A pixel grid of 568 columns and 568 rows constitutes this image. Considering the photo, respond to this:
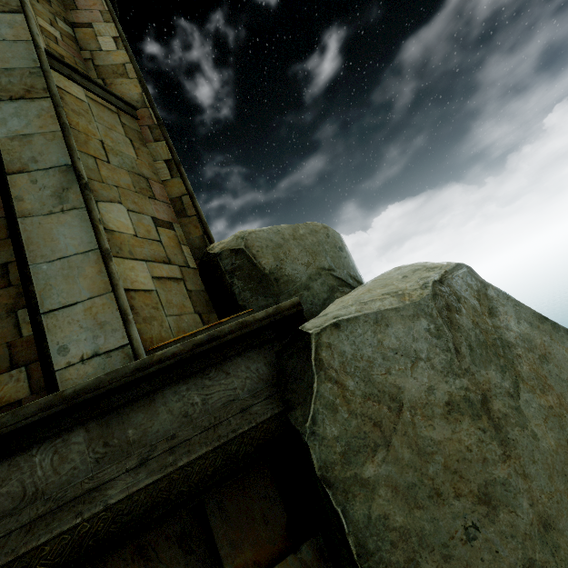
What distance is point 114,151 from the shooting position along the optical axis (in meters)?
4.43

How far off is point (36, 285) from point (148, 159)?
312 centimetres

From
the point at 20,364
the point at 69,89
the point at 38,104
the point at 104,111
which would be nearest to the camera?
the point at 20,364

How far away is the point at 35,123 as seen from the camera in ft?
11.5

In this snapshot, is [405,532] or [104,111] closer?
[405,532]

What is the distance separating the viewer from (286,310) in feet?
10.2

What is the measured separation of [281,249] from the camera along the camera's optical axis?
412cm

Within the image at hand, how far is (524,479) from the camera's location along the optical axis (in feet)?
7.51

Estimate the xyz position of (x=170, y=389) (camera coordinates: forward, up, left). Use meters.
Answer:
(2.72, -0.98, 1.05)

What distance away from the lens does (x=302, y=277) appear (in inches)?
163

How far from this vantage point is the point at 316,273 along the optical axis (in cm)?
433

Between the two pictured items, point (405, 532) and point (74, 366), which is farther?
point (74, 366)

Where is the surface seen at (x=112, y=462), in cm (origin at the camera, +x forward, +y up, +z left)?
(242, -148, 142)

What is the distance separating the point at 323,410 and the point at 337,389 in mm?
202

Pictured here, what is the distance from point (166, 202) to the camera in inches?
192

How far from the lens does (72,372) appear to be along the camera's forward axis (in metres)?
2.66

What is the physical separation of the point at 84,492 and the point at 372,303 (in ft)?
9.23

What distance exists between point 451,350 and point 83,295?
139 inches

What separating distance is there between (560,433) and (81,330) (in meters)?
4.47

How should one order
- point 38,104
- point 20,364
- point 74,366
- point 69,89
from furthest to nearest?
point 69,89, point 38,104, point 20,364, point 74,366

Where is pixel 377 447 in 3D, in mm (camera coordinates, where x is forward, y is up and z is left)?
(2313, -1305, -750)

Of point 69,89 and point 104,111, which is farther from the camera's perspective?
point 104,111

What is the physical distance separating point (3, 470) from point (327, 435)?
2.51 m
